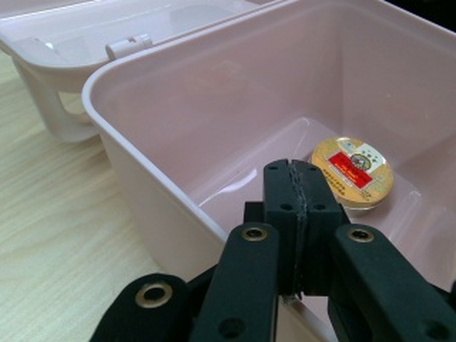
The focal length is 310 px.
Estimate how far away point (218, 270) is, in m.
0.062
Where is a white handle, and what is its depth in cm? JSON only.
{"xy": [71, 127], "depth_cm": 22.8}
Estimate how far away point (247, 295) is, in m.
0.055
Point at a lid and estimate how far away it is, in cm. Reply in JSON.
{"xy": [60, 33], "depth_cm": 22.1}
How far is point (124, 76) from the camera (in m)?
0.139
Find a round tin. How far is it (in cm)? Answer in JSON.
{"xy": [352, 164], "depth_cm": 25.8}
